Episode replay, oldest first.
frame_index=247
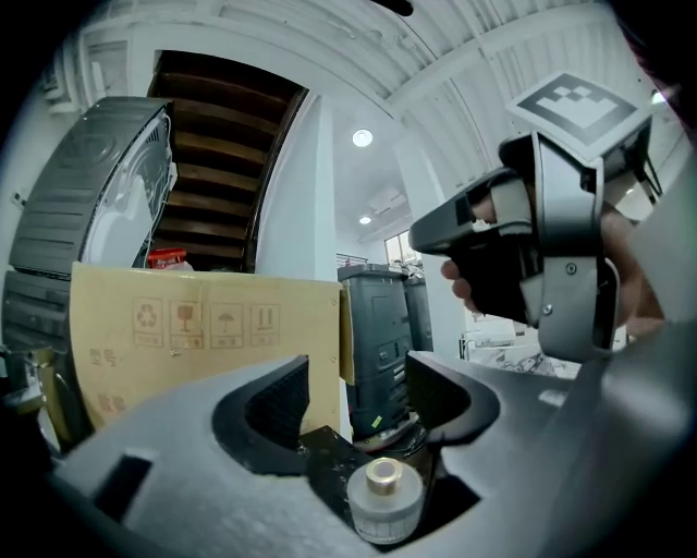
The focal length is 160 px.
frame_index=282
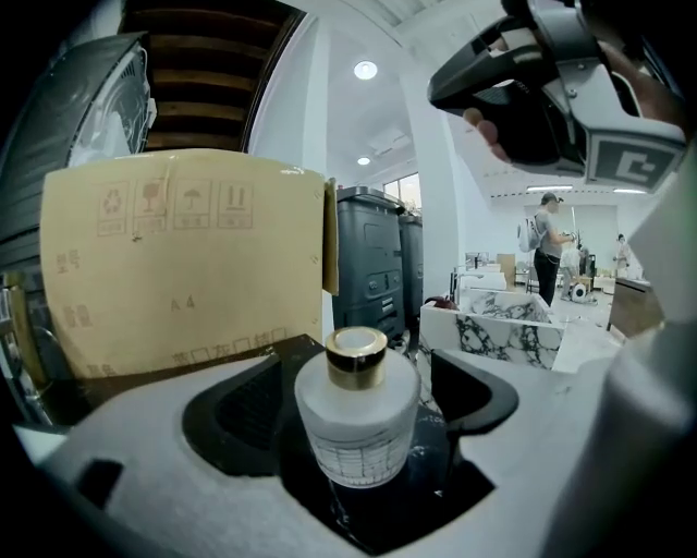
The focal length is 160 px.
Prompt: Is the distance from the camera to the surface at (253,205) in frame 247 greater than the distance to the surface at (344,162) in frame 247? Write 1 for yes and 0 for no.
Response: 0

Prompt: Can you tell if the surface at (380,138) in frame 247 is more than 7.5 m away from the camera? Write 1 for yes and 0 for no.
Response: 0

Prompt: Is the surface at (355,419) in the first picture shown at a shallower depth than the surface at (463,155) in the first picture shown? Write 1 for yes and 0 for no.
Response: 1

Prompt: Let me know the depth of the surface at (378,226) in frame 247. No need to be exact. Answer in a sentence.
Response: Seen from the camera, the surface at (378,226) in frame 247 lies at a depth of 7.1 m.

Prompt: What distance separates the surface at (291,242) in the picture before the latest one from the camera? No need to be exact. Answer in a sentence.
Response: In camera coordinates, the surface at (291,242) in the picture before the latest one has a depth of 0.8 m.

